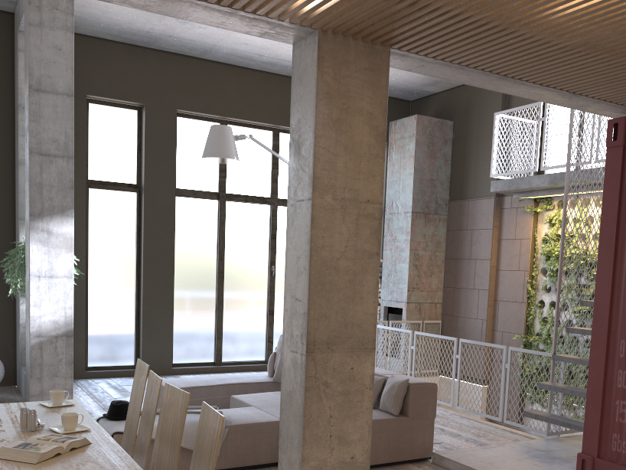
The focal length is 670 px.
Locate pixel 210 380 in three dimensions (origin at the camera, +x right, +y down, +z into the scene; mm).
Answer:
(-1239, 1741, 7928)

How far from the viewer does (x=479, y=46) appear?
4.37 meters

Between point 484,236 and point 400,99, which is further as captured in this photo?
point 400,99

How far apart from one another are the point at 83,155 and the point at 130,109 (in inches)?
43.8

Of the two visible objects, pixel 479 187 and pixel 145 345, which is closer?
pixel 145 345

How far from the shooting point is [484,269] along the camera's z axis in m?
11.2

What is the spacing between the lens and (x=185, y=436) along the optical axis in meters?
5.51

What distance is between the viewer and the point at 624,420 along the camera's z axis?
17.7ft

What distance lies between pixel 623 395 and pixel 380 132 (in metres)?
3.10

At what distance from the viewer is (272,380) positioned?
8159mm

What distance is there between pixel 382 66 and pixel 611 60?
1.50 metres

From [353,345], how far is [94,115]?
7771 mm

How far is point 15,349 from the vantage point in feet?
31.3

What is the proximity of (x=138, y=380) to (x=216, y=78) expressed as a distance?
7.91 m

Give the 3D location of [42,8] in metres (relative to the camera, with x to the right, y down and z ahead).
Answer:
(-3.12, -2.58, 8.33)

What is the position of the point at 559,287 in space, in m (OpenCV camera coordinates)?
(2.63, 0.55, 7.09)

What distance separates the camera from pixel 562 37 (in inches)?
164

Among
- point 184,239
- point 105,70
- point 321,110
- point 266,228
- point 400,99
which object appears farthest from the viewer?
point 400,99

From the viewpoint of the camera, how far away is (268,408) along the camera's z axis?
649 centimetres

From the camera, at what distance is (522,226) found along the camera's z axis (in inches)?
422

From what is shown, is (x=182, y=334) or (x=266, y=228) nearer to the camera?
(x=182, y=334)

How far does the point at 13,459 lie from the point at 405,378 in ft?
13.6

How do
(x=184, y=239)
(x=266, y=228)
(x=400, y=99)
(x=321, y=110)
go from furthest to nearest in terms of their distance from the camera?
1. (x=400, y=99)
2. (x=266, y=228)
3. (x=184, y=239)
4. (x=321, y=110)
